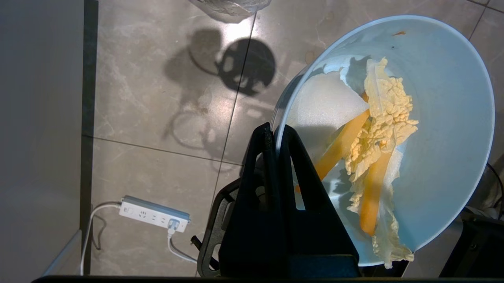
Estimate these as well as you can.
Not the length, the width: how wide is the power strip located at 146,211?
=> 6.6 cm
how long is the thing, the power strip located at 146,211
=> 21.8 cm
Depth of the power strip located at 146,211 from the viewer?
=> 81.7 cm
